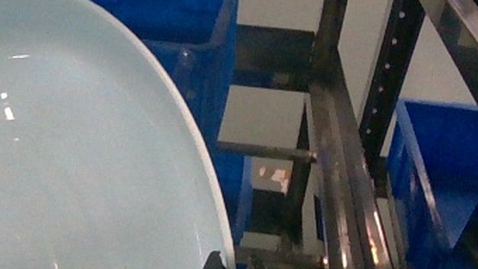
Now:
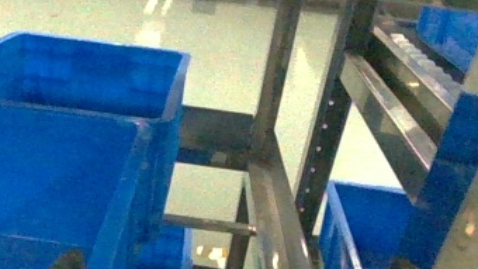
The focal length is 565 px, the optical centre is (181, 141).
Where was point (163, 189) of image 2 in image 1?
[216, 115]
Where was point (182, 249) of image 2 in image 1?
[241, 174]
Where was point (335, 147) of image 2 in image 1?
[406, 63]
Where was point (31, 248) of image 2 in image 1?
hidden
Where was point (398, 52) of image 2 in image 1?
out of view
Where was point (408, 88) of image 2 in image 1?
out of view
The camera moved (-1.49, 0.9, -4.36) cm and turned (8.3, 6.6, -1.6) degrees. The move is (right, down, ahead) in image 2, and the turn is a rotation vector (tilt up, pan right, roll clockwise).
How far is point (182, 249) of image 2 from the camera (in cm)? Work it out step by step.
Match in image 1: (241, 174)
Lens distortion: small
Without the rotation = (241, 174) rotated by (-8.3, -6.6, 1.6) degrees = (174, 258)
Shift in y = 258 - 249 = 9 px, too small to triangulate
Estimated depth ~ 116.8 cm
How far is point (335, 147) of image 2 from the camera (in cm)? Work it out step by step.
Match in image 1: (406, 63)
Lens distortion: small
Without the rotation = (406, 63) rotated by (-8.3, -6.6, 1.6) degrees = (333, 152)
Shift in y = 152 - 147 = 5 px, too small to triangulate
Estimated depth ~ 100.5 cm
